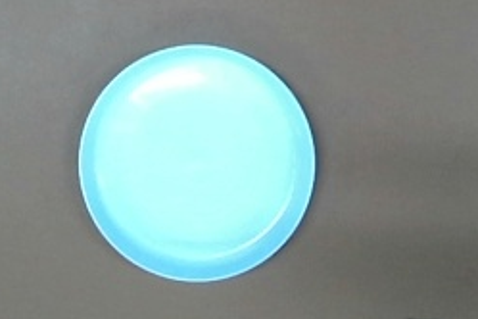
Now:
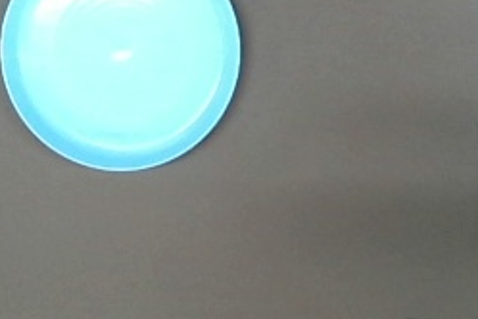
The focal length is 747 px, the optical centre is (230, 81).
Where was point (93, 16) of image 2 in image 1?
[170, 125]
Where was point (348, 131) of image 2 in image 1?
[418, 247]
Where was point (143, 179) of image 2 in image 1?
[212, 287]
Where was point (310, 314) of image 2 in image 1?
out of view
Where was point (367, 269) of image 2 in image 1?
out of view
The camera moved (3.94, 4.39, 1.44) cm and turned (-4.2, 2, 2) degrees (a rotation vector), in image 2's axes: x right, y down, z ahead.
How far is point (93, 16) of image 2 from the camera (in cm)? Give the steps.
Same point in image 1: (170, 125)
Lens distortion: small
Without the rotation = (170, 125) rotated by (4.2, -2, -2) degrees = (144, 73)
Shift in y = 73 − 16 = 57 px
Pixels from centre = 73 − 81 = -8 px
Depth = (focal length × move down − pixels from centre × move ahead) / shift = (747 × 4.39 − (-8) × 1.44) / 57 = (3279.33 − (-11.52)) / 57 = 3290.85 / 57 = 57.7 cm
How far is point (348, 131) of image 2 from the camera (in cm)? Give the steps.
Same point in image 1: (418, 247)
Lens distortion: small
Without the rotation = (418, 247) rotated by (4.2, -2, -2) degrees = (393, 183)
Shift in y = 183 − 131 = 52 px
Pixels from centre = 183 − 81 = 102 px
Depth = (focal length × move down − pixels from centre × move ahead) / shift = (747 × 4.39 − 102 × 1.44) / 52 = (3279.33 − 146.88) / 52 = 3132.45 / 52 = 60.2 cm
